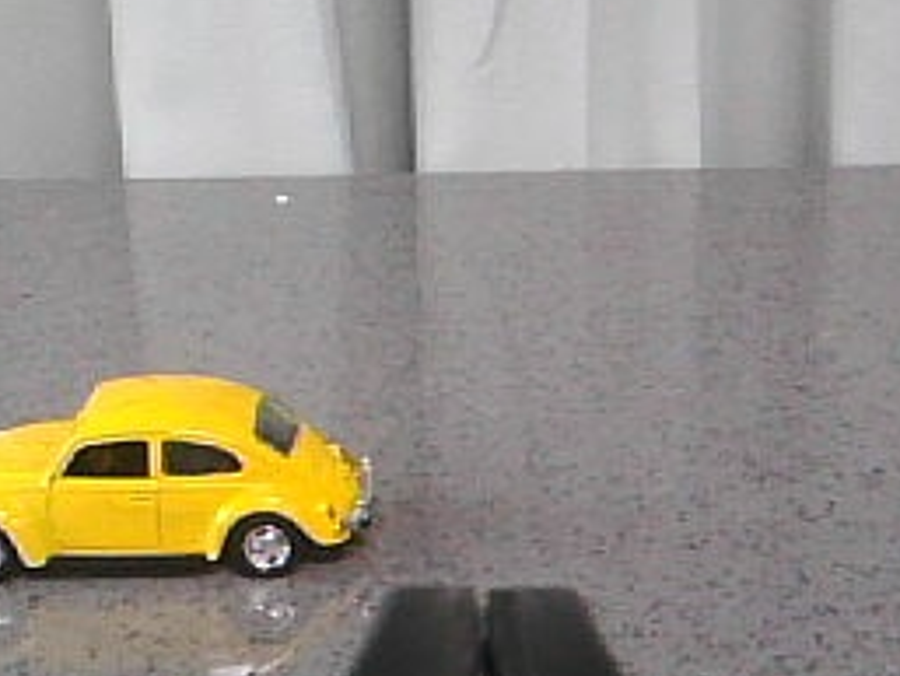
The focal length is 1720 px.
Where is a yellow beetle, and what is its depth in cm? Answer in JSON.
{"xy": [169, 467], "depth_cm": 41.1}
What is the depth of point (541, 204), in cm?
70.7
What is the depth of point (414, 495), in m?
0.457
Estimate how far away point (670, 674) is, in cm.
37.1
